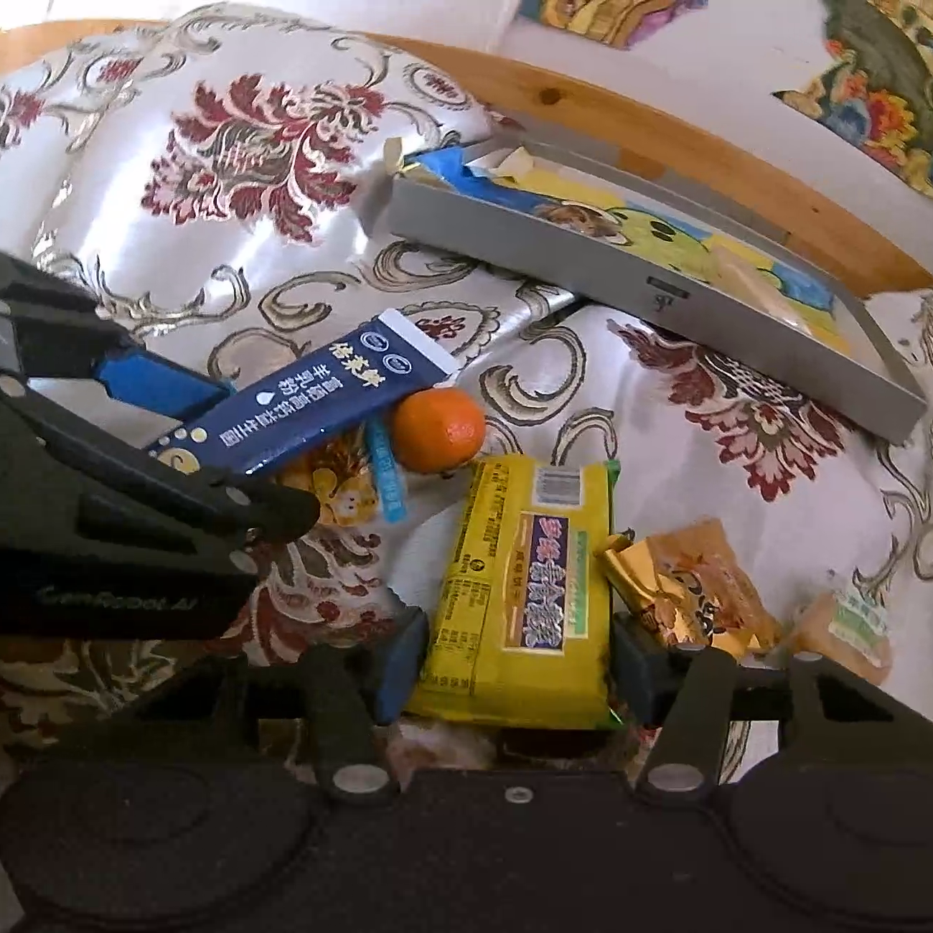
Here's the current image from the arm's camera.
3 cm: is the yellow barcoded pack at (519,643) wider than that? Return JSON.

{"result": true}

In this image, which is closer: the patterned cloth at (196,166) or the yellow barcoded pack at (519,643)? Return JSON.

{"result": "yellow barcoded pack"}

